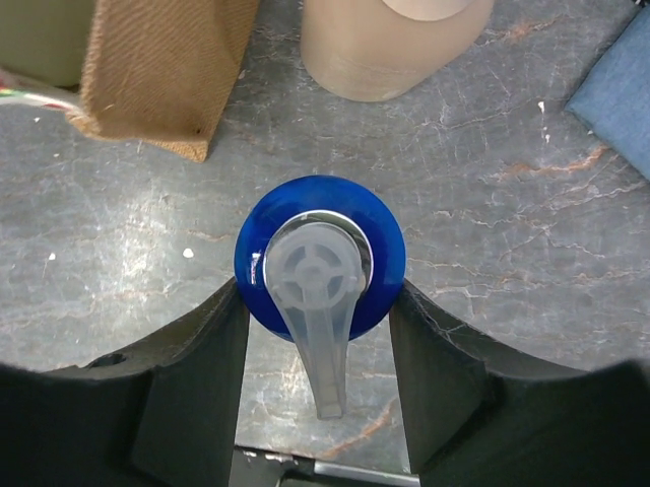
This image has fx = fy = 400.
Which is further into the scene, the point at 621,233 or the point at 430,416?
A) the point at 621,233
B) the point at 430,416
A) the point at 621,233
distance the point at 621,233 and the point at 430,416
A) 48.5 cm
B) 31.9 cm
C) 73.8 cm
D) 21.0 cm
B) 31.9 cm
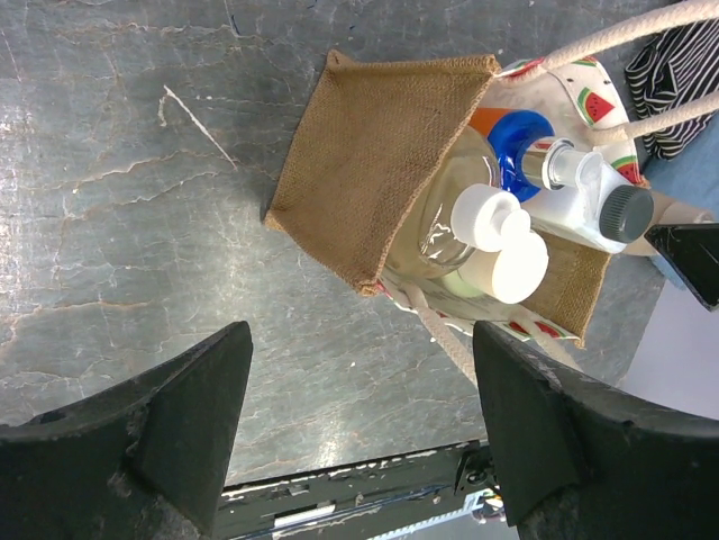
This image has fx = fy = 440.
Which is further into the scene, the point at 680,295 or the point at 404,343?
A) the point at 680,295
B) the point at 404,343
A) the point at 680,295
distance the point at 173,296 and the point at 19,88
A) 7.9 cm
B) 15.5 cm
B) 15.5 cm
